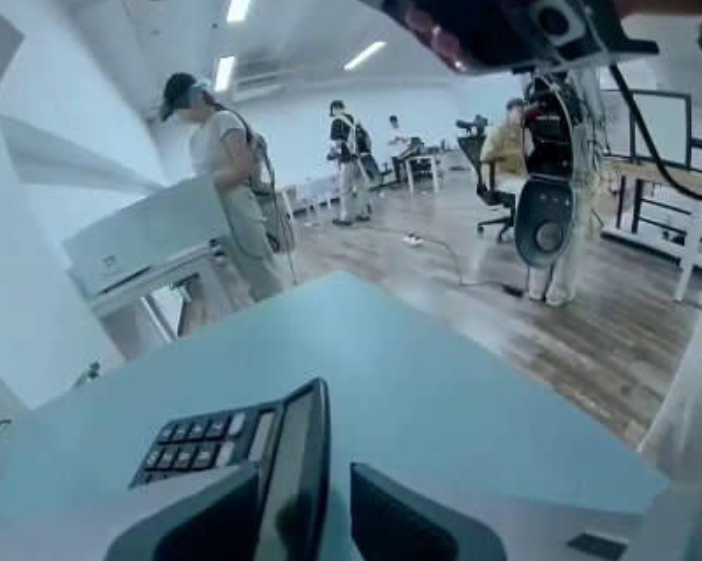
Input: Is distance camera to the surface at (273, 278) smaller than 90 centimeters? (Y/N)
Output: N
Input: Is distance camera to the surface at (365, 533) smaller than 4.1 centimeters? (Y/N)
Output: N
Input: Is distance camera to the surface at (416, 236) smaller than 730 centimeters? (Y/N)
Output: Y
